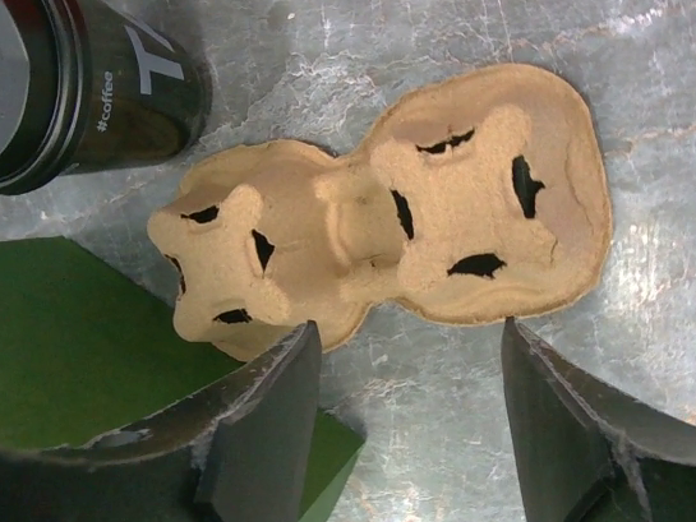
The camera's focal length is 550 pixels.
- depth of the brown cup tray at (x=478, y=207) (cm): 19.5
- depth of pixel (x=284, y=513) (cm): 11.5
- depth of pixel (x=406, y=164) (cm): 20.3
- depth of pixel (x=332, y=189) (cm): 25.1
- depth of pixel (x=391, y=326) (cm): 26.5
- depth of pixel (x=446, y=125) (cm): 22.1
